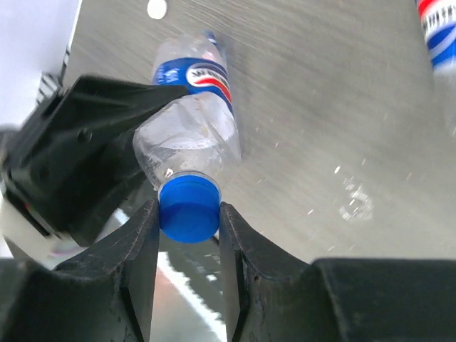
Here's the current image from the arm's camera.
<question>Distance the end effector must still advance to come level with the nearly plain bottle near 186,142 in m? Format: JSON</question>
<answer>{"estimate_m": 0.038}</answer>
<question>Euclidean distance, fingertips → the blue cap near 188,197 in m? Format: JSON</question>
<answer>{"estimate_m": 0.014}</answer>
<question>How far sideways must you move the gripper to be aligned with the nearly plain bottle near 186,142 in m? Format: JSON Positive means right.</question>
<answer>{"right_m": -0.002}</answer>
